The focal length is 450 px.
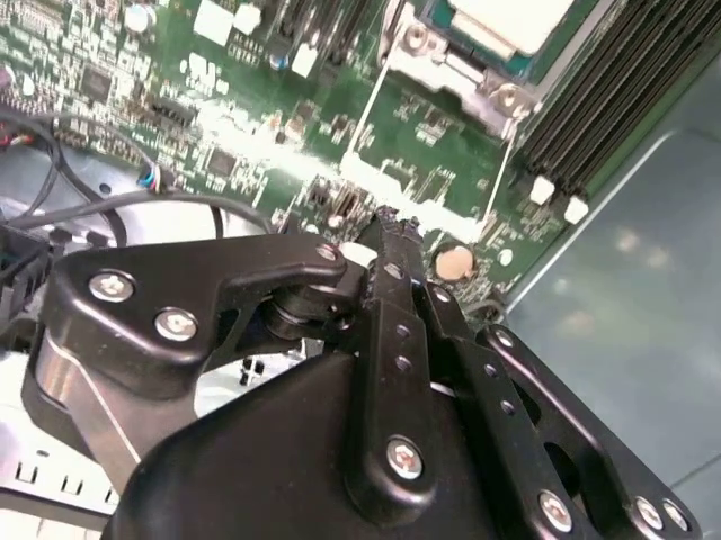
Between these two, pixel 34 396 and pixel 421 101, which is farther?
pixel 421 101

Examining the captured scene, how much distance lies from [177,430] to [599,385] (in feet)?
0.740

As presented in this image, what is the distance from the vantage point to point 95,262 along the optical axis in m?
0.072

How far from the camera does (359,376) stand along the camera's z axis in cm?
7.9

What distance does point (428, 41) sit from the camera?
0.569 feet

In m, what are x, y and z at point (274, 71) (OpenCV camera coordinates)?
(-0.035, -0.081, 0.183)

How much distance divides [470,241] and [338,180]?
73 millimetres

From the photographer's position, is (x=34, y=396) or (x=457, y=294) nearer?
(x=34, y=396)

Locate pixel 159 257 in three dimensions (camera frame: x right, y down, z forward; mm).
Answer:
(-36, -2, 81)

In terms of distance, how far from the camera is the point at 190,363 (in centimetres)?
6.7

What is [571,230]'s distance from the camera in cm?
22.0

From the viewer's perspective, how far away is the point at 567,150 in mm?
200

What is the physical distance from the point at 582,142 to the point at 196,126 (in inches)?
6.69

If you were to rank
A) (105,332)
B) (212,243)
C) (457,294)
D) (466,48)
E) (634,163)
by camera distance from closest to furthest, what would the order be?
(105,332), (212,243), (466,48), (634,163), (457,294)

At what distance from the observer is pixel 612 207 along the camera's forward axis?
20.4 cm

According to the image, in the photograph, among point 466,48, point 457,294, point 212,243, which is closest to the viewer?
point 212,243

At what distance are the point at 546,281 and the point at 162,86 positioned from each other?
198mm

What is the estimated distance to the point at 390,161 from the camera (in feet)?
0.670

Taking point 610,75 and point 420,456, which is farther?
point 610,75

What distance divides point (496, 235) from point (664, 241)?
2.86 inches

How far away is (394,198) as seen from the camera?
0.702 ft

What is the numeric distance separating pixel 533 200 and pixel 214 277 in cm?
17.6

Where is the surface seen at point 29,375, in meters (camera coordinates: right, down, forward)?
(-0.056, 0.018, 0.075)
